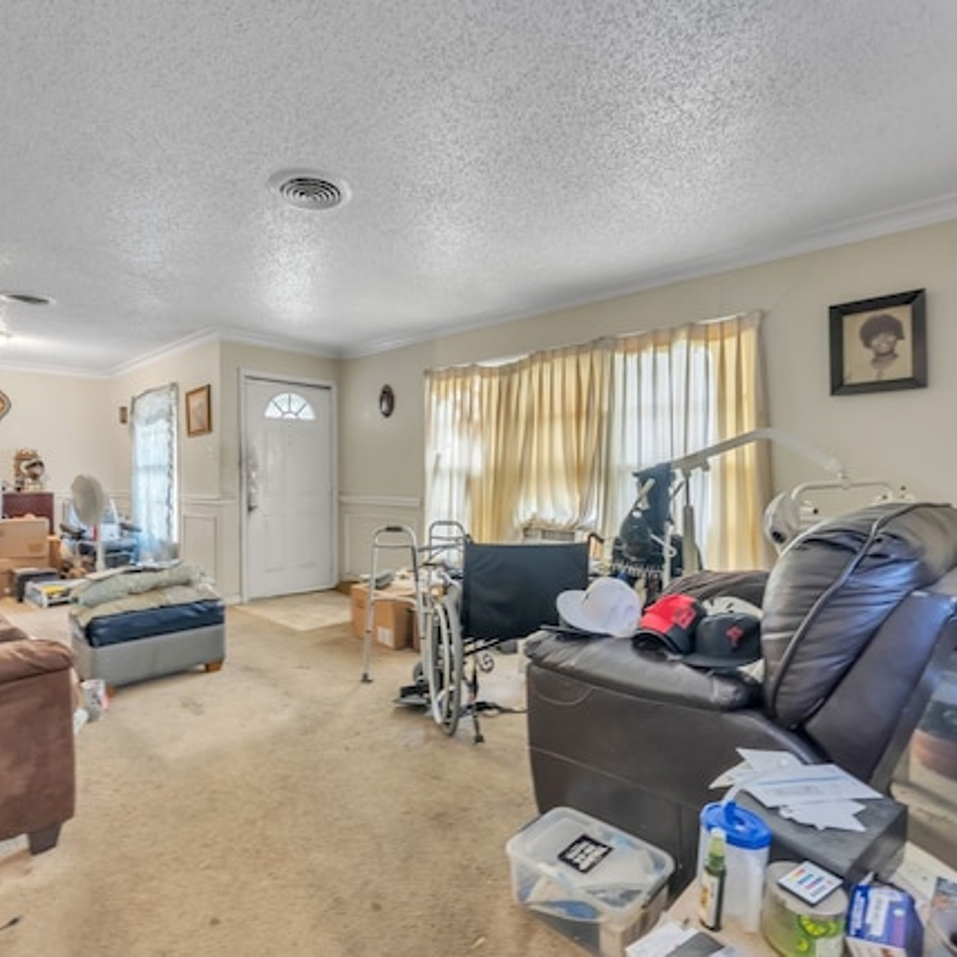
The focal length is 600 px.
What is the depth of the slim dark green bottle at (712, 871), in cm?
93.4
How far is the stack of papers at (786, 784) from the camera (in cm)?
109.8
